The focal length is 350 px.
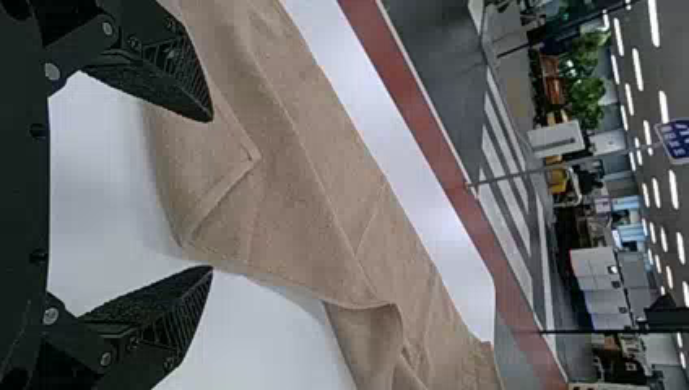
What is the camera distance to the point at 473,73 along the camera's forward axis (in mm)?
5079

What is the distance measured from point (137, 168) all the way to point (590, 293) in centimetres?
875.7

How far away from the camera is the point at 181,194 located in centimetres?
28.5

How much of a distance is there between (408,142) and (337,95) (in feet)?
0.642

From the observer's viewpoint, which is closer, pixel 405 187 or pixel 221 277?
pixel 221 277

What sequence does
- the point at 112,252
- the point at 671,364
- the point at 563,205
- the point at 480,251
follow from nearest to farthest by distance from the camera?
the point at 112,252
the point at 480,251
the point at 671,364
the point at 563,205

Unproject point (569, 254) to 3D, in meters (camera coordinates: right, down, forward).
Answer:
(4.686, 1.268, 7.273)

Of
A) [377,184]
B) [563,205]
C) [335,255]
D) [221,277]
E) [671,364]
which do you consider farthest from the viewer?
[563,205]

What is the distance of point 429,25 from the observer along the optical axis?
3.827 meters

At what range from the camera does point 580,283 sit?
7076mm

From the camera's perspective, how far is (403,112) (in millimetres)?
2698

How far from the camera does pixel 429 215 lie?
651mm

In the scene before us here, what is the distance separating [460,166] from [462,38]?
2463 mm

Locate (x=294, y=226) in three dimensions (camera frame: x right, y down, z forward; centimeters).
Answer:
(-5.1, 3.4, 36.2)

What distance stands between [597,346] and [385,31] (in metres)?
6.981

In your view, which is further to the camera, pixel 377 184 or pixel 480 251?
pixel 480 251

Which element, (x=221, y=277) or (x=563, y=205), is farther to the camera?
(x=563, y=205)

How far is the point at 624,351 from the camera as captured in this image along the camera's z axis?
20.356 feet

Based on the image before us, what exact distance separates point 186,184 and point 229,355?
0.493 ft

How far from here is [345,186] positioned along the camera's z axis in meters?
0.449

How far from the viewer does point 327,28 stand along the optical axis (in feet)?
1.666

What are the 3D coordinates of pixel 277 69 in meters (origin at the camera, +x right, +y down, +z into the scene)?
(-0.076, -0.140, 0.396)

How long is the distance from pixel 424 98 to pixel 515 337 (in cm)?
284.1
